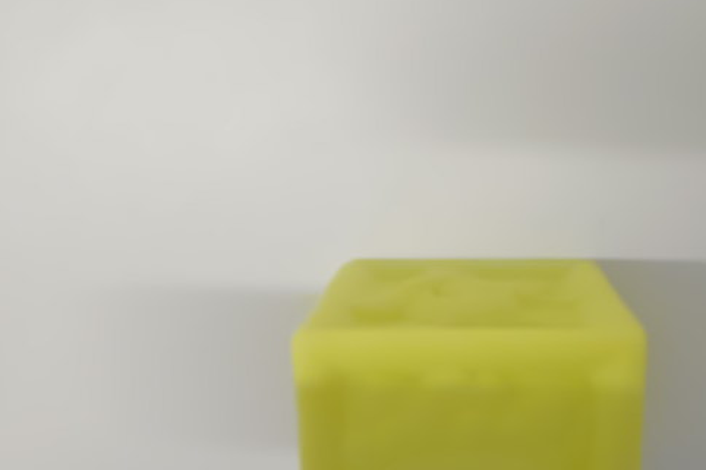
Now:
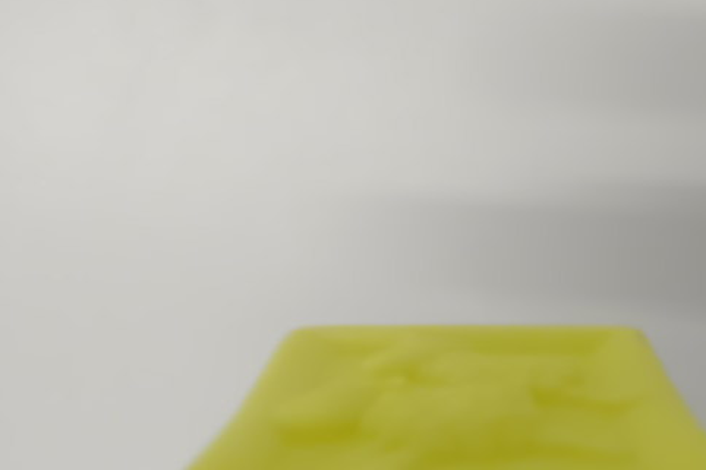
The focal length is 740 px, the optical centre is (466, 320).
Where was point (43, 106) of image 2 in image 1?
out of view
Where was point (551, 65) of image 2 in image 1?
[649, 17]
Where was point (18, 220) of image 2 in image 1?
out of view
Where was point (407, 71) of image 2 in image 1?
[349, 31]
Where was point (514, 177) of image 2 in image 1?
[568, 246]
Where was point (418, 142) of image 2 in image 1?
[374, 178]
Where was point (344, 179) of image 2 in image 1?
[229, 250]
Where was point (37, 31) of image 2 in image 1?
out of view
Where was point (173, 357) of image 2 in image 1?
out of view
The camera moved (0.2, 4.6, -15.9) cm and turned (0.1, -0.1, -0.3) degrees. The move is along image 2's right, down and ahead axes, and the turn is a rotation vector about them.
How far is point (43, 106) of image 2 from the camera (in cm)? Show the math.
Match in image 1: out of view, so can't triangulate
Estimated depth: about 31.1 cm
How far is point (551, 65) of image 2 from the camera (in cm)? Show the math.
Match in image 1: (649, 17)
Lens distortion: small
With the camera's turn undone = (649, 17) rotated by (-0.1, 0.1, 0.3) degrees = (652, 19)
Shift in x = 652 - 551 = 101 px
Pixels from centre = 652 - 466 = 186 px
Depth = (focal length * move right - pixels from centre * move ahead) / shift = (740 * 0.2 - 186 * (-15.9)) / 101 = (148 - (-2957.4)) / 101 = 3105.4 / 101 = 30.7 cm
